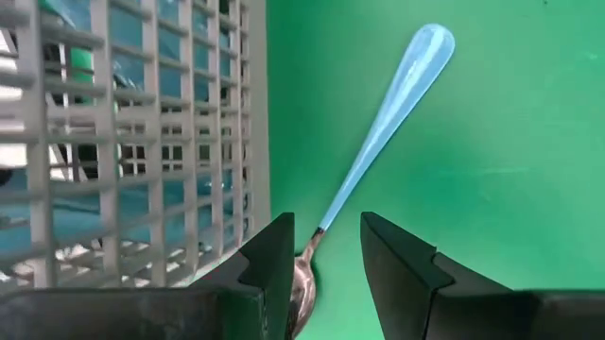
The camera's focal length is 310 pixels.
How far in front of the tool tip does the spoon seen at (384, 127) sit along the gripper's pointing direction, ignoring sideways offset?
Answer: 0.035 m
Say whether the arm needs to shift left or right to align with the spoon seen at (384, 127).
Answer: right
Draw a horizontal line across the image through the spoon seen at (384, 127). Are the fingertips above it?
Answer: no
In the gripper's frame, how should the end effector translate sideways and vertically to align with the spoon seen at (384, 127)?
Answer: 0.024 m to the right, then 0.028 m up
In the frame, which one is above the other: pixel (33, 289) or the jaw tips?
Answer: the jaw tips
